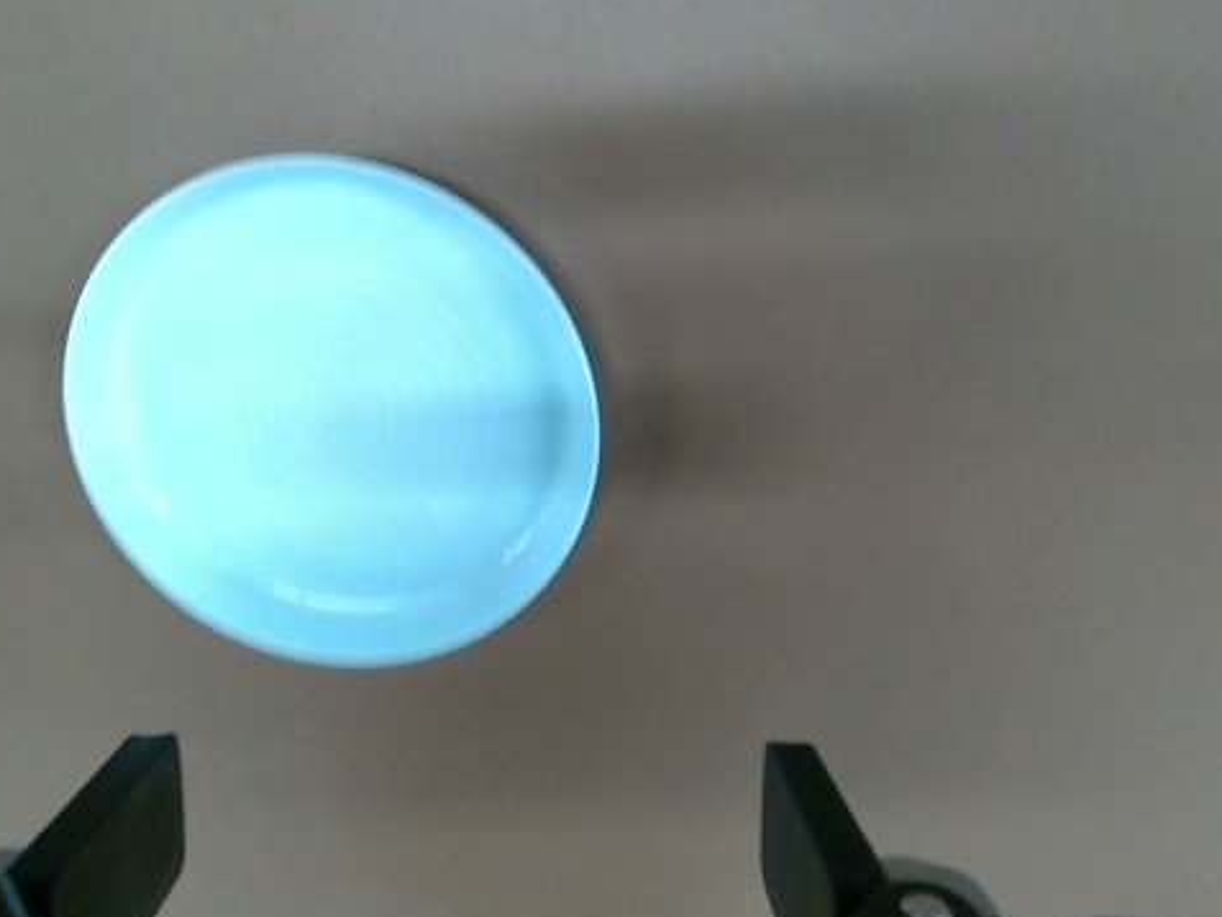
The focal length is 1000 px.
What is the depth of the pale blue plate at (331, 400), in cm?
35.1
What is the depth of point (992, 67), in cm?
29.8
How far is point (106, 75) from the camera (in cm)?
31.9
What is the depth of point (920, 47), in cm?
29.7
